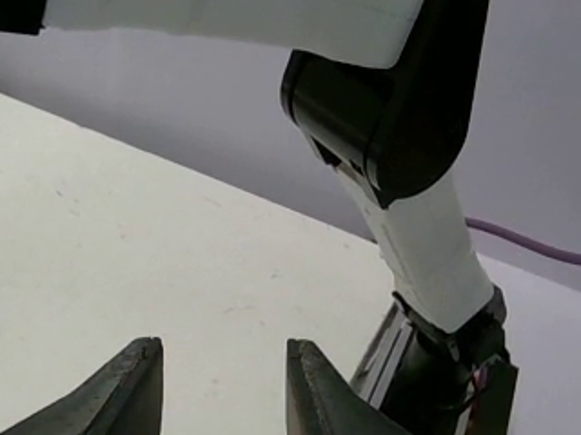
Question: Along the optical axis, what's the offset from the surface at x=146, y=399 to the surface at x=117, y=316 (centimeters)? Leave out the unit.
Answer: 54.0

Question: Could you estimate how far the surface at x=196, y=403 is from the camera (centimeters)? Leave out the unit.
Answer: 60.9

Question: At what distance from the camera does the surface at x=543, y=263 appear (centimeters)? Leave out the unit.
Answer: 89.8

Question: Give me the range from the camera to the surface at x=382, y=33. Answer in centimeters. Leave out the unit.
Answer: 33.6

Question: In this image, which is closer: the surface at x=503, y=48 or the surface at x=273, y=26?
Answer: surface at x=273, y=26

